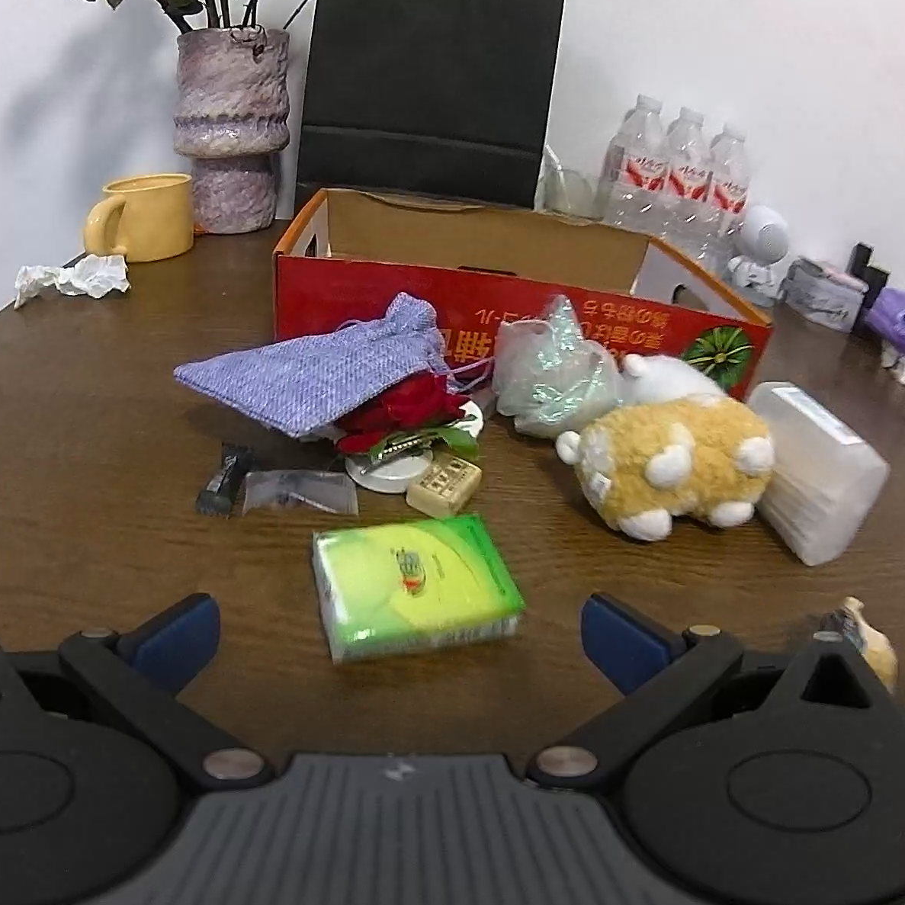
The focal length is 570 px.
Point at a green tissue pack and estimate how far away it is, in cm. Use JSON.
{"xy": [411, 585], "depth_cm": 19.1}
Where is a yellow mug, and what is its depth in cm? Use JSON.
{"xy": [144, 219], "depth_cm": 47.9}
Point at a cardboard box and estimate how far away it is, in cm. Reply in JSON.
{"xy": [542, 261], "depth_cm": 52.5}
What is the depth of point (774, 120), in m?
0.56
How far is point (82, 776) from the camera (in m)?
0.05
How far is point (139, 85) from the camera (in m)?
0.57
